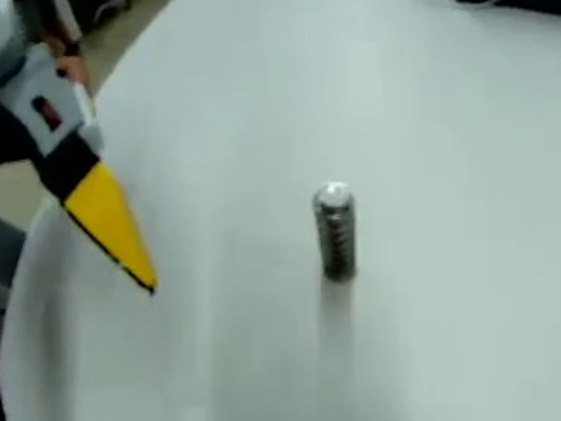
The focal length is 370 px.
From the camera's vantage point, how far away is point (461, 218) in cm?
18.2

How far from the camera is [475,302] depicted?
0.153 m

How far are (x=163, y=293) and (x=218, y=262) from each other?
3.4 cm

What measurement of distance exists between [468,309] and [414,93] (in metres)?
0.170

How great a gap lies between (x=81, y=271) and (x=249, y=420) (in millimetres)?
144

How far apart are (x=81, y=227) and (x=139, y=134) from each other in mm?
181

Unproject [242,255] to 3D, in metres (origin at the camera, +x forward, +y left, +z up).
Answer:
(0.192, 0.020, -0.022)

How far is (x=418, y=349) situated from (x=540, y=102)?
0.236m

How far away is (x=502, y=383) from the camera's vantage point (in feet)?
0.416

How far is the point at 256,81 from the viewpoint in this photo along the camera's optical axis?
29.1 centimetres

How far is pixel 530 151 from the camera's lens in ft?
0.679

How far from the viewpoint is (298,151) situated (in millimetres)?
230

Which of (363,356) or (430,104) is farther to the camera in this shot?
(430,104)

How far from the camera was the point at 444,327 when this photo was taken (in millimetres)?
149

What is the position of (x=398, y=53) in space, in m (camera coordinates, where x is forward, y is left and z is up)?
(0.294, -0.091, 0.143)

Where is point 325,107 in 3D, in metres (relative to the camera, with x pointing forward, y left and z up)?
(0.255, -0.028, 0.073)

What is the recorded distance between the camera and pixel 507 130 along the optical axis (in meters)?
0.221

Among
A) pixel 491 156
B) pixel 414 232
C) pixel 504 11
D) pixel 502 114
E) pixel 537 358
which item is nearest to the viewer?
pixel 537 358

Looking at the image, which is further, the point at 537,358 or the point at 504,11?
the point at 504,11

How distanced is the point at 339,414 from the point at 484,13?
0.451 meters

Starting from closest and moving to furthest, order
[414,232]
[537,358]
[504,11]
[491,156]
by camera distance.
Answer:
[537,358] < [414,232] < [491,156] < [504,11]

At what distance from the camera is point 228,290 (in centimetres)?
18.1

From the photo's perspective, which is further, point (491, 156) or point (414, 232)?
point (491, 156)
